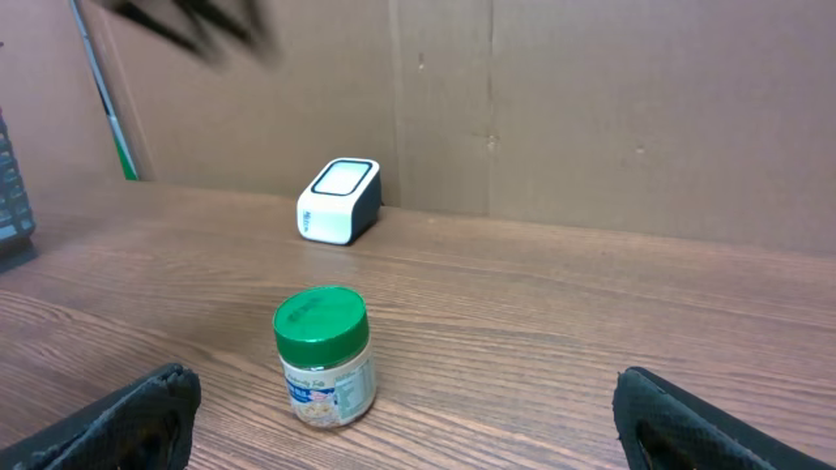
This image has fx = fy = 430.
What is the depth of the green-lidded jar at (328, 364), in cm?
31.0
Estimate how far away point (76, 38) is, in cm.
90.9
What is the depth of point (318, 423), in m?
0.30
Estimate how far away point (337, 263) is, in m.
0.54
